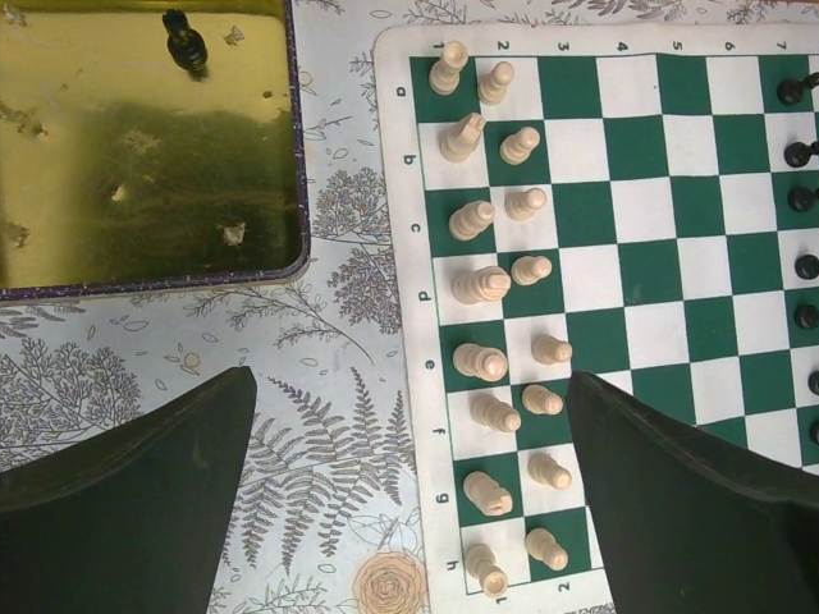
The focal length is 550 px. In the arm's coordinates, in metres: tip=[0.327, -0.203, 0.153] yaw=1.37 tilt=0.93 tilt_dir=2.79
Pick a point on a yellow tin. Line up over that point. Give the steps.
Yellow tin: pixel (82, 154)
Spot straight below the gripper: (361, 360)
Offset right in the image ≈ -0.138 m
Offset up in the image ≈ 0.102 m
Image right, in the arm's axes = (cos(yaw), sin(yaw)) = (cos(1.37), sin(1.37)) = (0.199, 0.980)
Image up, in the arm's axes = (-sin(yaw), cos(yaw)) = (-0.980, 0.199)
Move = offset right × image right + offset up × image up = -0.138 × (0.199, 0.980) + 0.102 × (-0.980, 0.199) = (-0.127, -0.115) m
Target = tip + move = (0.327, -0.203) + (-0.127, -0.115) = (0.200, -0.318) m
Distance to move = √((-0.127)² + (-0.115)²) = 0.171 m
Lined up before moving (within 0.02 m)? 0.171 ≥ 0.02, so no
